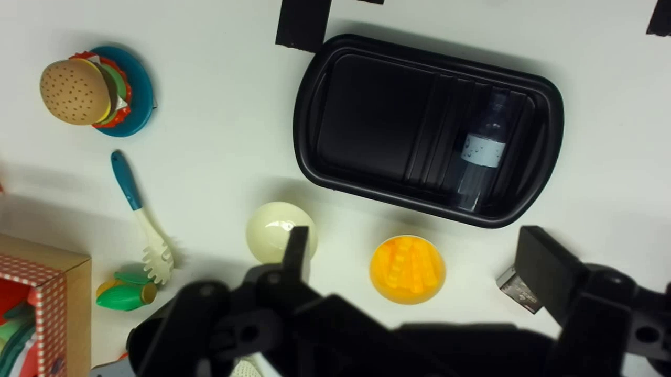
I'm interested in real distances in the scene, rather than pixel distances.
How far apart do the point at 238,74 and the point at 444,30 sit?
220 millimetres

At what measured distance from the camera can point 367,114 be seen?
40.7 cm

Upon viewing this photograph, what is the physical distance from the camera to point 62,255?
507 mm

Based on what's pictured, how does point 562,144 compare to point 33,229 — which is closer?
point 562,144

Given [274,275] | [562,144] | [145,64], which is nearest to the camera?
[274,275]

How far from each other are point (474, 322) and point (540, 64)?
0.30m

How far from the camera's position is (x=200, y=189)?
0.46 m

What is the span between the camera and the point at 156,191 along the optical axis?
18.65 inches

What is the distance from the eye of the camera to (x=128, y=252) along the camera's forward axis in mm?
505

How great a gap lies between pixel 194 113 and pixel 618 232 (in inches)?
18.95

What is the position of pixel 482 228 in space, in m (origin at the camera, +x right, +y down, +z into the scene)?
(0.163, 0.045, 0.431)

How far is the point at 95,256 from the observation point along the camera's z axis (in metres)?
0.52

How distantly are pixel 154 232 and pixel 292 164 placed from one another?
20.0cm

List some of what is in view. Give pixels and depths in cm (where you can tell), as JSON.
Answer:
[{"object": "toy burger", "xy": [73, 92], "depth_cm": 38.1}, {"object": "checkered basket", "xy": [52, 324], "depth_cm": 46.7}, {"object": "cream bowl", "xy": [273, 231], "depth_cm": 44.5}, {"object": "clear bottle", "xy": [483, 150]}, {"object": "pasta spoon", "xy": [128, 183], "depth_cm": 46.3}, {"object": "black tray", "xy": [375, 113], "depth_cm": 40.6}]

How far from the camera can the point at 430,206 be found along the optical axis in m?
0.40

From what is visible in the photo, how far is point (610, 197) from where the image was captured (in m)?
0.40

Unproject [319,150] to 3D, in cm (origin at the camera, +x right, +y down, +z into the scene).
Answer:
(-1.9, -4.3, 42.5)

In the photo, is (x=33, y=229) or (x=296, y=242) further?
(x=33, y=229)
